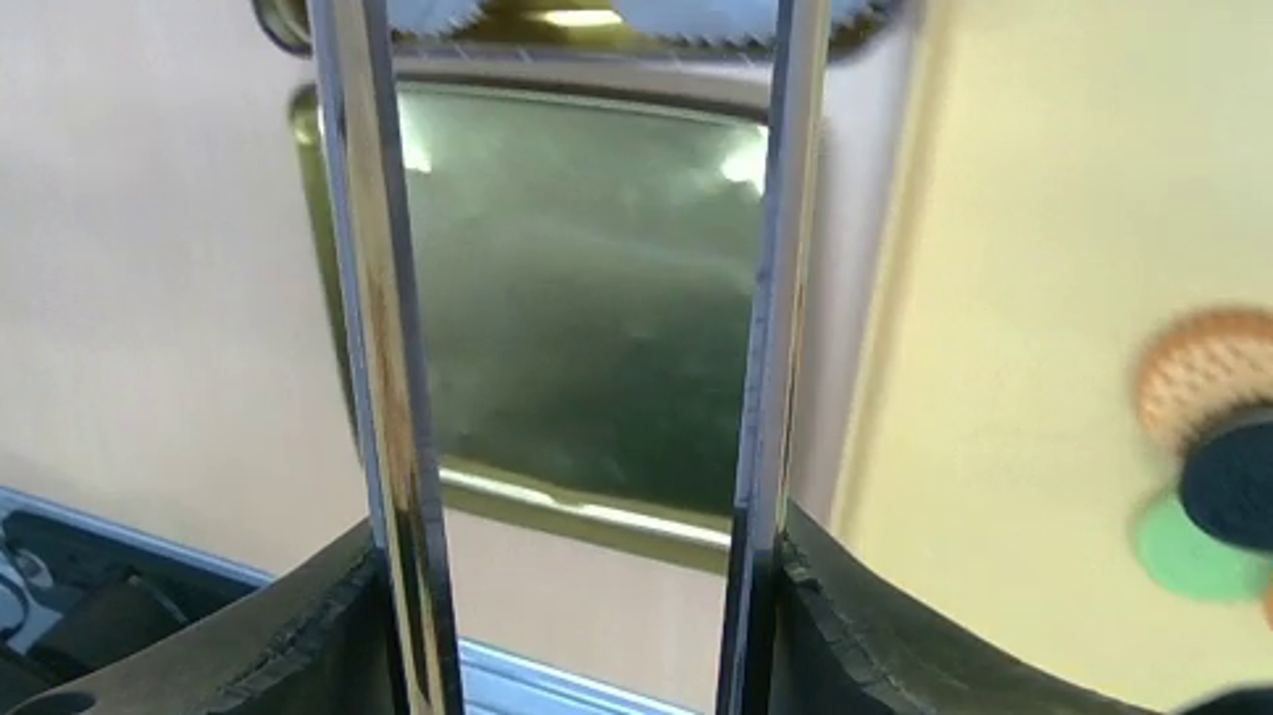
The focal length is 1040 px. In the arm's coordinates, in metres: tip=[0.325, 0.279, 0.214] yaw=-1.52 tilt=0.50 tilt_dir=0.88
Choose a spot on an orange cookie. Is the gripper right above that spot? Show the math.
Orange cookie: at (1219, 361)
Spot straight below the gripper: (848, 130)
Error right in the image ≈ 0.107 m
Error up in the image ≈ -0.050 m
Image right, in the arm's axes = (cos(yaw), sin(yaw)) = (cos(-1.52), sin(-1.52)) = (0.051, -0.999)
Image up, in the arm's axes = (-sin(yaw), cos(yaw)) = (0.999, 0.051)
Move = error right × image right + error up × image up = 0.107 × (0.051, -0.999) + (-0.050) × (0.999, 0.051) = (-0.044, -0.109) m
Target = tip + move = (0.325, 0.279) + (-0.044, -0.109) = (0.281, 0.170) m
Length of the move = √((-0.044)² + (-0.109)²) = 0.118 m
Lined up (within 0.02 m)? 0.118 ≥ 0.02, so no
